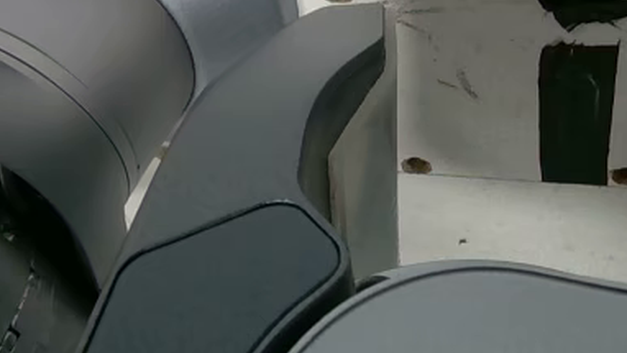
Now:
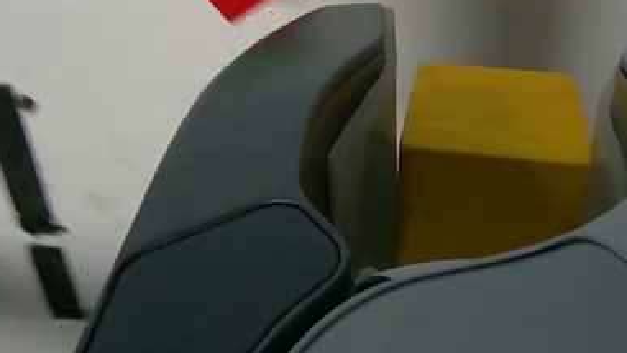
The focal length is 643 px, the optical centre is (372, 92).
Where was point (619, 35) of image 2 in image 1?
out of view
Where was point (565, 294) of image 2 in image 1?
on the gripper
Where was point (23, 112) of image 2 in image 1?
out of view
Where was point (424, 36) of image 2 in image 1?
out of view
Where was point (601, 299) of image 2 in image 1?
on the gripper
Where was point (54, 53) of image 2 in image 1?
out of view
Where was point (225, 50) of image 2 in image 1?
out of view
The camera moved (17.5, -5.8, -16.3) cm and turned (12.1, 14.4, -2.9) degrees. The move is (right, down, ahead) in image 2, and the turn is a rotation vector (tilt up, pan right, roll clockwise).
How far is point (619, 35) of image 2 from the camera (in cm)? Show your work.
Same point in image 1: out of view, so can't triangulate
Depth by eye ≈ 24.9 cm
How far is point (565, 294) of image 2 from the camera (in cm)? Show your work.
Same point in image 1: it moves with the camera, so can't triangulate
Depth by eye ≈ 6.1 cm
